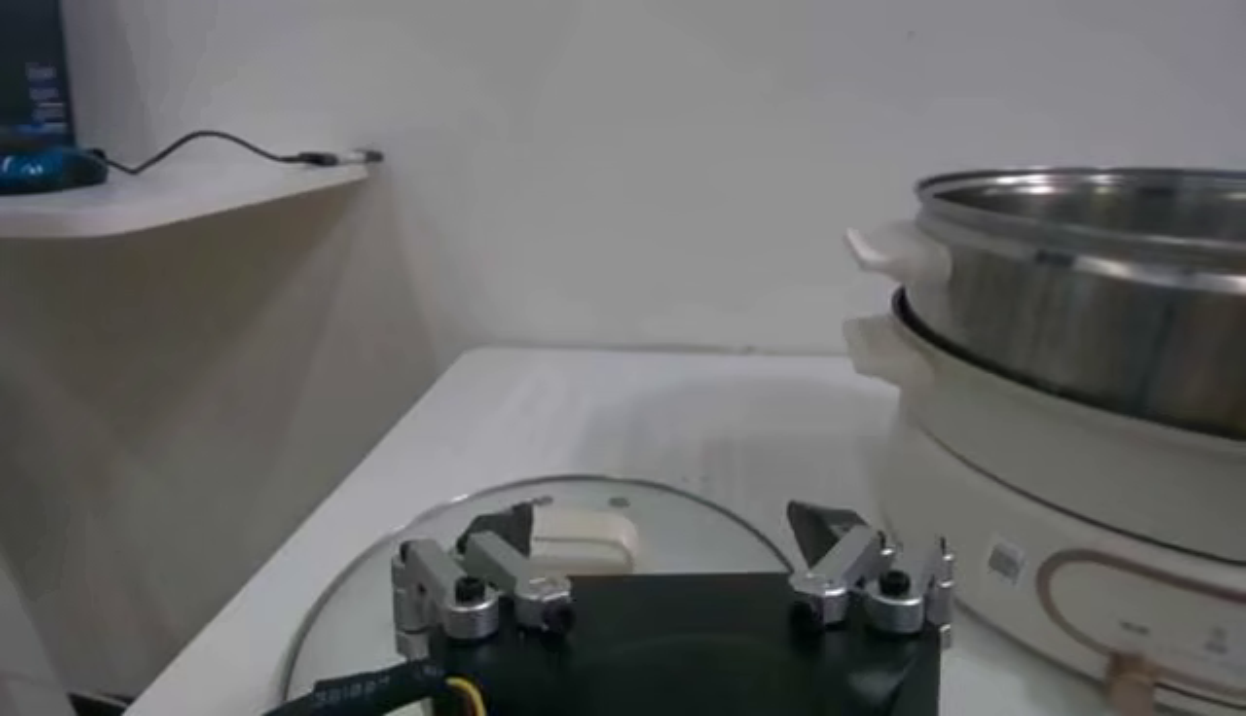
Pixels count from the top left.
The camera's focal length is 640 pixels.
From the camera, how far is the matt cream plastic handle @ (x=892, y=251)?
about 0.336 m
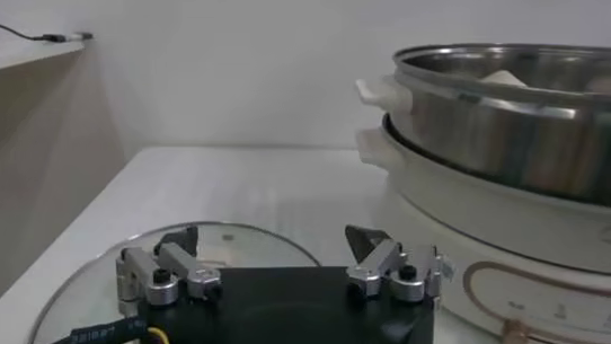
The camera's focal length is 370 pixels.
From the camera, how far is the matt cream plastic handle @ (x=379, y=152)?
about 0.364 m
